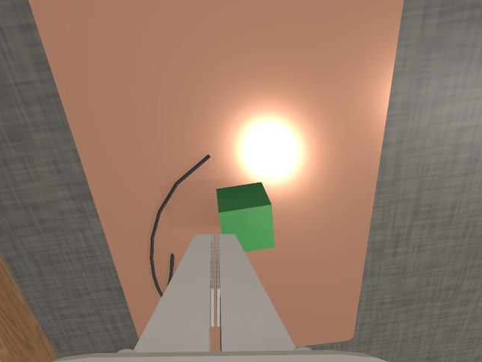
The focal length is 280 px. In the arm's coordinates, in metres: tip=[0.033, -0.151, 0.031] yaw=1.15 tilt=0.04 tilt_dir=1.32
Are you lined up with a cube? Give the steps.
Cube: pixel (247, 216)
Going straight down, the gripper lands at: (208, 146)
Offset right in the image ≈ 0.028 m
Offset up in the image ≈ -0.042 m
Image right, in the arm's axes = (cos(yaw), sin(yaw)) = (cos(1.15), sin(1.15)) = (0.408, 0.913)
Image up, in the arm's axes = (-sin(yaw), cos(yaw)) = (-0.913, 0.408)
Move = offset right × image right + offset up × image up = 0.028 × (0.408, 0.913) + (-0.042) × (-0.913, 0.408) = (0.050, 0.008) m
New position = tip + move = (0.033, -0.151) + (0.050, 0.008) = (0.083, -0.143) m
Length of the move = √(0.050² + 0.008²) = 0.051 m
Lined up (within 0.02 m)? 0.051 ≥ 0.02, so no
